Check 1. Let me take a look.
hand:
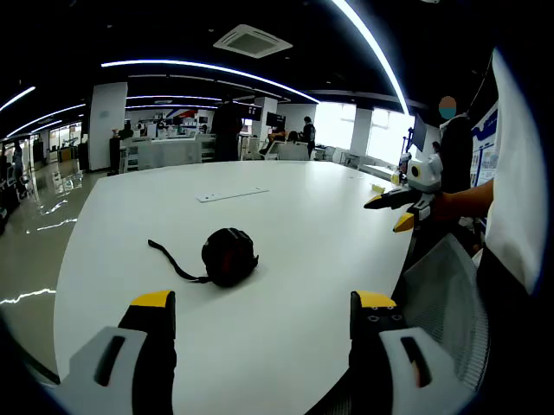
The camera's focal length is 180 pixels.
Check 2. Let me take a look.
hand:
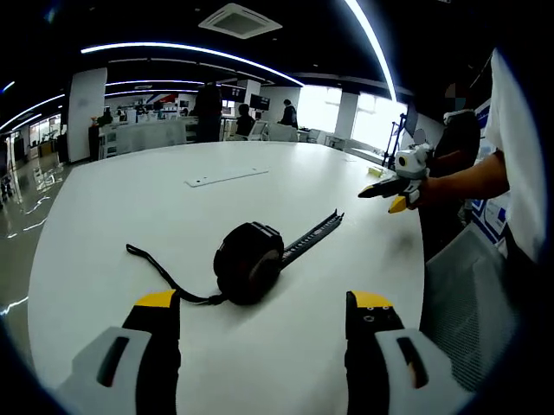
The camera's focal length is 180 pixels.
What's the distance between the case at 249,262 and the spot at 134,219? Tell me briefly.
About 27.8 centimetres.

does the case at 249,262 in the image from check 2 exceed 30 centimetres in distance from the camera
No

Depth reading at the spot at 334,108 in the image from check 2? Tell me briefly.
522.3 centimetres from the camera.

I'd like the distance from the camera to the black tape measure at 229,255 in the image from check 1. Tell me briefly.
Depth: 27.1 centimetres.

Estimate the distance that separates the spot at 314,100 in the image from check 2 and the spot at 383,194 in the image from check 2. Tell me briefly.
~665.1 centimetres

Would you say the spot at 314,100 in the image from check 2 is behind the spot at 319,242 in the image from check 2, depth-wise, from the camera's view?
Yes

